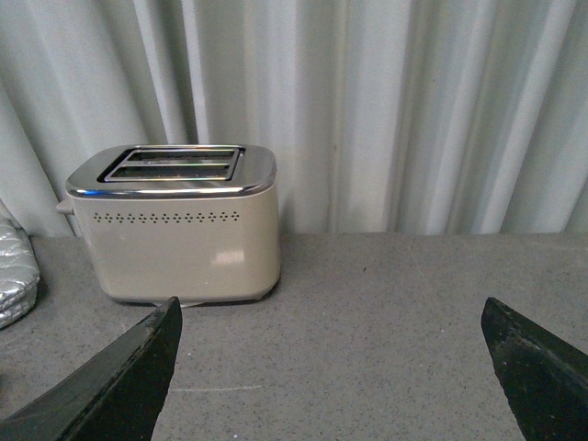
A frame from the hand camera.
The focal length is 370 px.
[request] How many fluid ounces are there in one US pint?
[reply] 16 US fluid ounces
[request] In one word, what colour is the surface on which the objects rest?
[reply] Grey
[request] The toaster at pixel <179, 233>, relative to the gripper: left side or right side?
[reply] left
[request] how far forward along the gripper's pointing direction is the toaster at pixel <179, 233> relative to the finger tips
Measure in inches.
[reply] 11.6
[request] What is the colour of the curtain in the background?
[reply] The curtain is a pale greyish white.
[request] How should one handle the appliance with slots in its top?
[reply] One should make sure that it is cool and unplugged, then grip its body firmly from both sides and keep it upright.
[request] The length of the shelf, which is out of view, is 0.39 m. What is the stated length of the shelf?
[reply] 0.39 m
